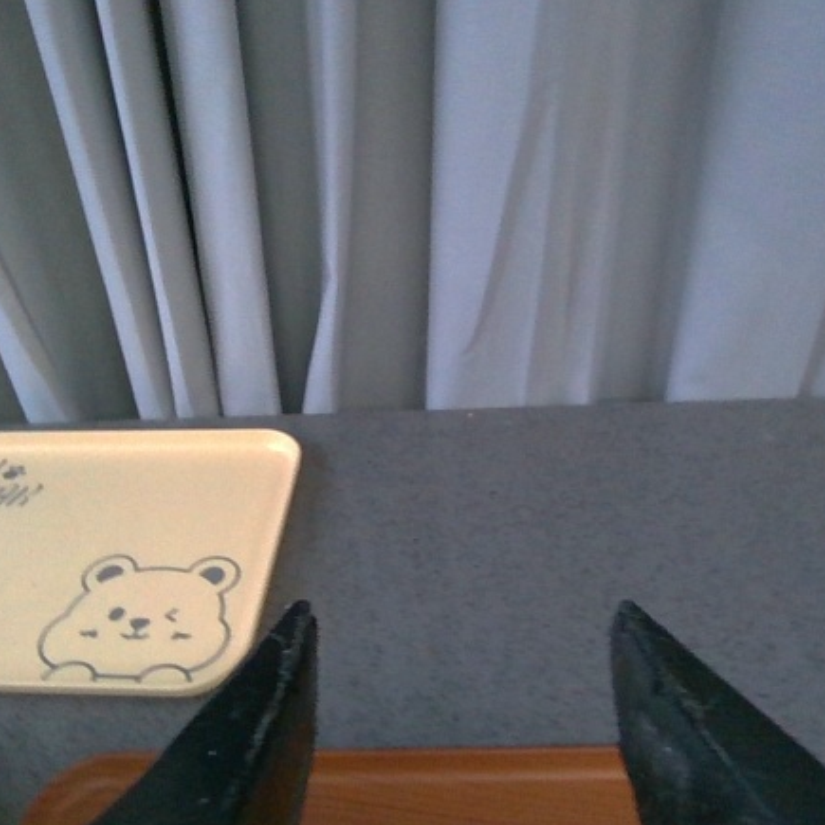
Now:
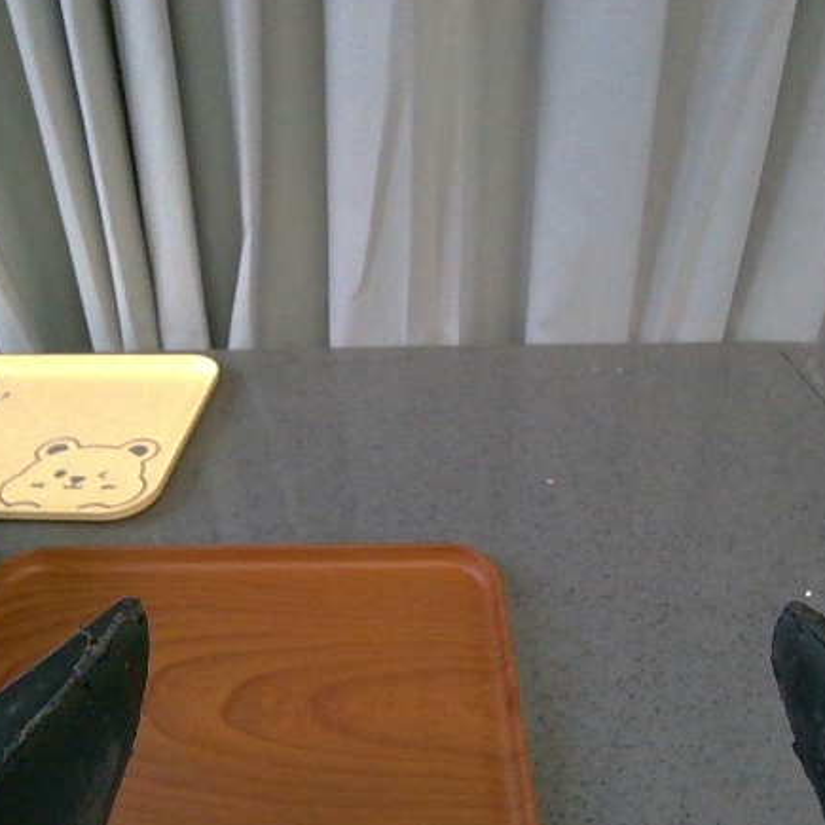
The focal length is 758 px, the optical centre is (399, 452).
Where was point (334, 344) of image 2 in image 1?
[434, 405]
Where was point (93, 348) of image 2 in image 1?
[139, 414]
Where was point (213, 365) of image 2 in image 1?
[293, 443]
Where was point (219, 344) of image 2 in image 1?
[291, 408]
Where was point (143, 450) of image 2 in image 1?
[219, 575]
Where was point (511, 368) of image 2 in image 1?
[659, 437]
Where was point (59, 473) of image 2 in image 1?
[115, 613]
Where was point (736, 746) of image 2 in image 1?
out of view
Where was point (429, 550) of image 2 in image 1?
hidden
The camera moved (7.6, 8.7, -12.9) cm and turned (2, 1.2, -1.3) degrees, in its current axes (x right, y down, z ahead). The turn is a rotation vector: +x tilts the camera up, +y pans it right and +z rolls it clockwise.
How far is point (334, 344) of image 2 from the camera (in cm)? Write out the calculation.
In image 1: (434, 405)
Lens distortion: small
With the camera's turn undone = (434, 405) rotated by (-2, -1.2, 1.3) degrees = (419, 432)
Shift in y = 432 − 344 = 88 px
Pixels from centre = 432 − 452 = -20 px
Depth = (focal length × move down − pixels from centre × move ahead) ÷ shift = (758 × 8.7 − (-20) × (-12.9)) ÷ 88 = (6594.6 − 258) ÷ 88 = 6336.6 ÷ 88 = 72.0 cm
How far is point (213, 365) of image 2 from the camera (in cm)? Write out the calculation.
In image 1: (293, 443)
Lens distortion: small
With the camera's turn undone = (293, 443) rotated by (-2, -1.2, 1.3) degrees = (277, 467)
Shift in y = 467 − 365 = 102 px
Pixels from centre = 467 − 452 = 15 px
Depth = (focal length × move down − pixels from centre × move ahead) ÷ shift = (758 × 8.7 − 15 × (-12.9)) ÷ 102 = (6594.6 − (-193.5)) ÷ 102 = 6788.1 ÷ 102 = 66.5 cm
